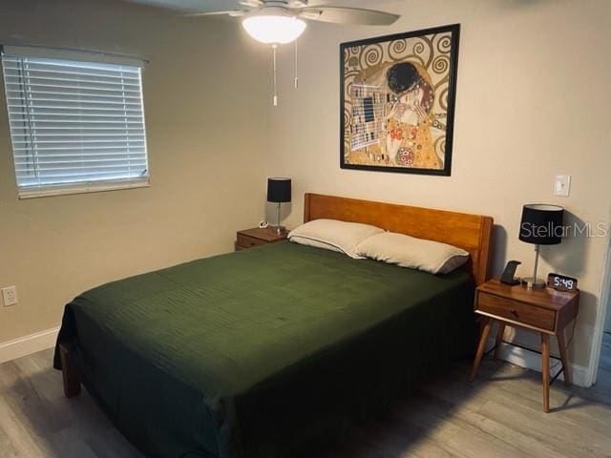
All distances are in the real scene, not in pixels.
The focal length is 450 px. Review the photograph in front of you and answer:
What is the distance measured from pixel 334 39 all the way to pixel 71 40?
1.83m

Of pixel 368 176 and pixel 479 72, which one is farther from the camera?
pixel 368 176

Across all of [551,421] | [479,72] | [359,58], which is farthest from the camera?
[359,58]

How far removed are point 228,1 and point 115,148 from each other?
129cm

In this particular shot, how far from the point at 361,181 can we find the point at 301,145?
70cm

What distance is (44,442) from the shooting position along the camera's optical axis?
2.17 meters

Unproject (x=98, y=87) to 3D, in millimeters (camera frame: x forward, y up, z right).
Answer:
(3080, 962, -1403)

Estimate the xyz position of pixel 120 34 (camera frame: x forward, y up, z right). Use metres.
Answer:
(3.11, 1.33, -1.27)

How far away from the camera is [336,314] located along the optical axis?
2131 millimetres

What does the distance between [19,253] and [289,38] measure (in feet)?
7.24

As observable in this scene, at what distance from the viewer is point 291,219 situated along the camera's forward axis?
13.6 ft

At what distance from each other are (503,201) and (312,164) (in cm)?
161

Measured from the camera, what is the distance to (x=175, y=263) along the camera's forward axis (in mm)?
3723

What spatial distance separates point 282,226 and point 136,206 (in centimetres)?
126

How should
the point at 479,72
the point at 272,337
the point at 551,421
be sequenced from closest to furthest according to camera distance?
1. the point at 272,337
2. the point at 551,421
3. the point at 479,72

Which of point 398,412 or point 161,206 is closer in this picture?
point 398,412

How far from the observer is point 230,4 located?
10.3 feet

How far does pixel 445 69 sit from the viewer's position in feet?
9.55

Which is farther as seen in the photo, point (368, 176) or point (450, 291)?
point (368, 176)

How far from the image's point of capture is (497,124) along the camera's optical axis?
9.09 feet

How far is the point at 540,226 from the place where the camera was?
2.45 meters

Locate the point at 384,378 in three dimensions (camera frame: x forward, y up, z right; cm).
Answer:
(218, -72, 38)

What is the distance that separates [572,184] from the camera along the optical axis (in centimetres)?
255
